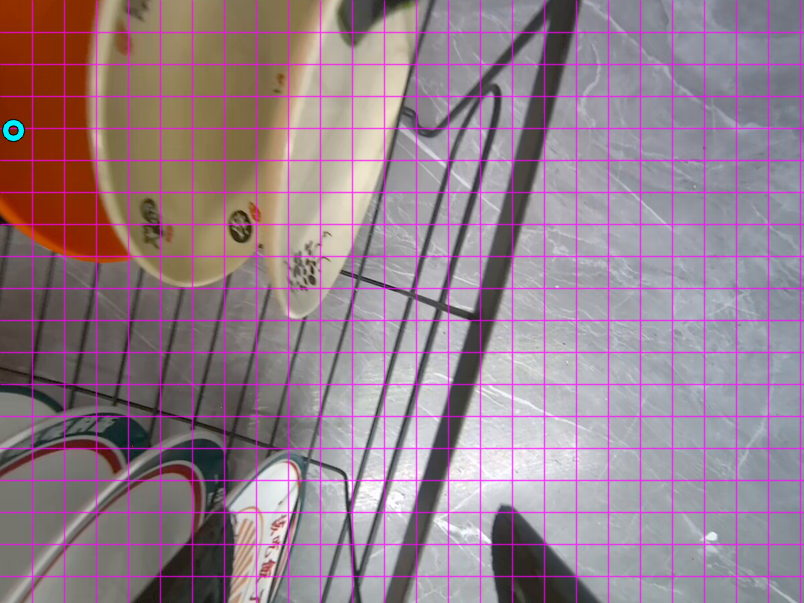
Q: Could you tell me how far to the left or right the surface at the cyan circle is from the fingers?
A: 123 mm left
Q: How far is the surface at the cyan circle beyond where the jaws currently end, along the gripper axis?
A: 88 mm
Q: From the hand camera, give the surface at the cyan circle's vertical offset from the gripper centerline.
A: 82 mm up
